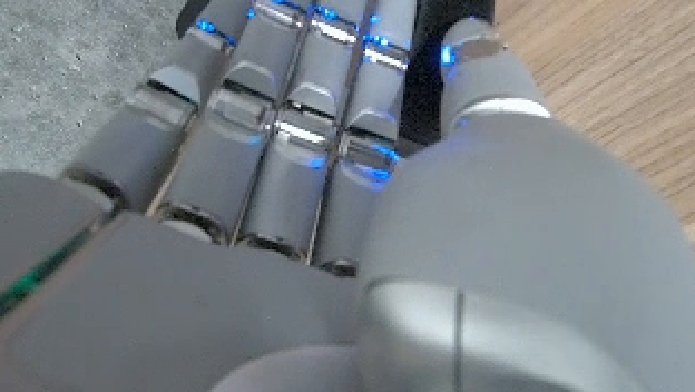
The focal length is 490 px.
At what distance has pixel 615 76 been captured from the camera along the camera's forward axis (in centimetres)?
18.8

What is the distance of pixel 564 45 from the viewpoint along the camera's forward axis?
184 mm

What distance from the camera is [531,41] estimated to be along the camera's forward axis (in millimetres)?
185

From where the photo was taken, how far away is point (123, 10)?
43.9cm

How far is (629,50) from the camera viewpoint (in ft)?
0.588

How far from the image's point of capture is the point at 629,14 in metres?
0.171

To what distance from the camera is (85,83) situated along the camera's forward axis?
1.279 ft

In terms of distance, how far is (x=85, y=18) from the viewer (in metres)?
0.410

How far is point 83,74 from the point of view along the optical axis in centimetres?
39.1
